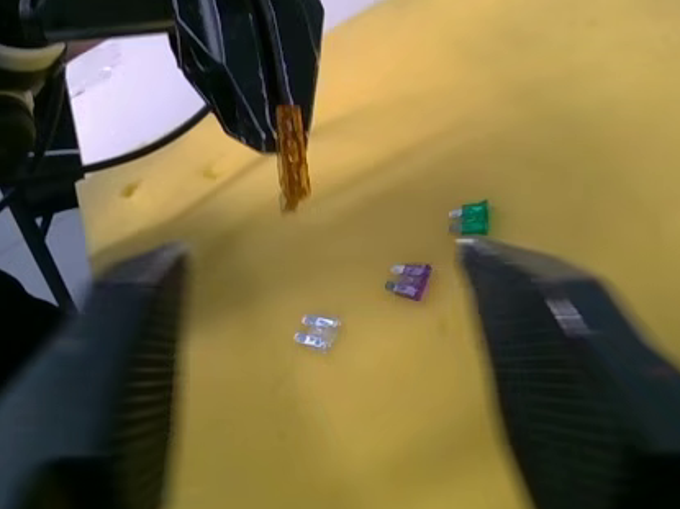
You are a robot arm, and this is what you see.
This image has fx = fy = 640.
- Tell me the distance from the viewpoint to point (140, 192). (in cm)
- I'd estimate 42.4 centimetres.
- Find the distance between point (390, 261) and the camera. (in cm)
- Looks like 31.4 centimetres.
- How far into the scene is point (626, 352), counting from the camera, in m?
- It's 0.071 metres away.
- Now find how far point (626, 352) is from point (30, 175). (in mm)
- It comes to 327 millimetres.
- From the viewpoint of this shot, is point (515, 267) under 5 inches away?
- yes
